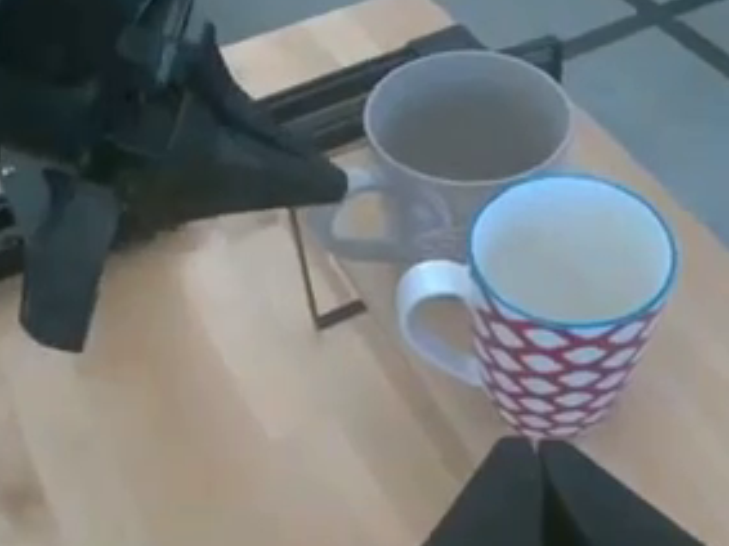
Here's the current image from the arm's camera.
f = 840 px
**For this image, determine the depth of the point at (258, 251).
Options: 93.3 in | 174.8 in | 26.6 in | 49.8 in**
26.6 in

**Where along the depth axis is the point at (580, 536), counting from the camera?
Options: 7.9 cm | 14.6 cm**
7.9 cm

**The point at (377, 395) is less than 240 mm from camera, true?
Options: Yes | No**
No

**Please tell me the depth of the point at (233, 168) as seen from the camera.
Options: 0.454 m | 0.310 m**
0.310 m

